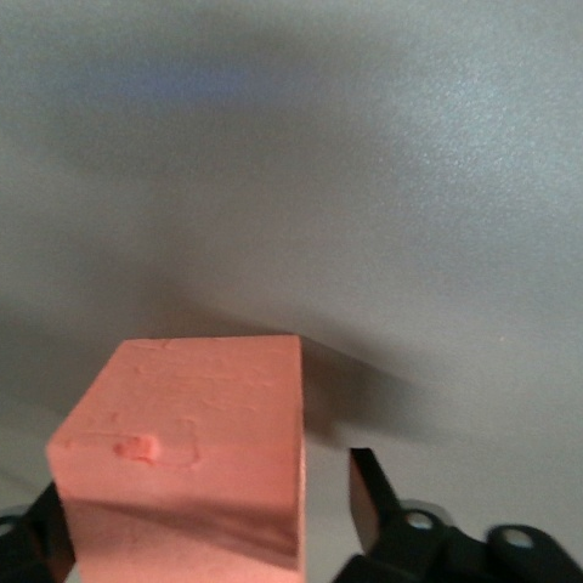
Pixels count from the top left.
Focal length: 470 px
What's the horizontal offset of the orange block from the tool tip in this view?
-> left by 0.7 centimeters
